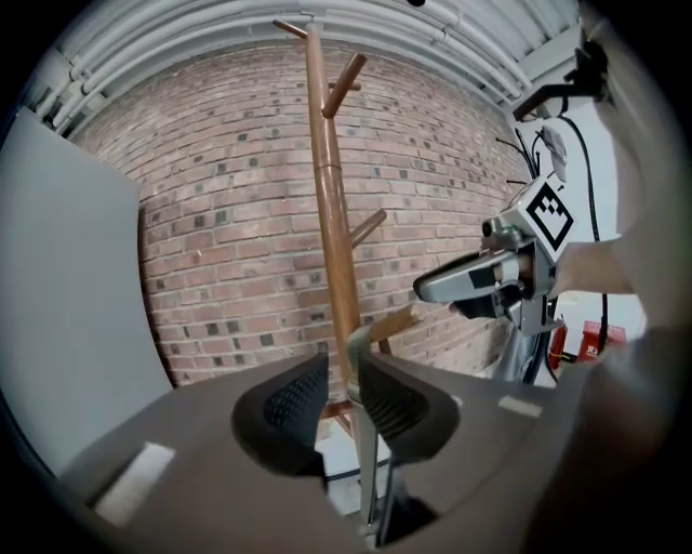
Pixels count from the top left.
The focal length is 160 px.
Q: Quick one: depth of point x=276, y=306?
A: 18.9 in
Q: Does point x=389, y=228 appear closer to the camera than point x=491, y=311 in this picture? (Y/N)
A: N
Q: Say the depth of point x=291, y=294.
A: 19.3 in
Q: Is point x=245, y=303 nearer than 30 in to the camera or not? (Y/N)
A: Y
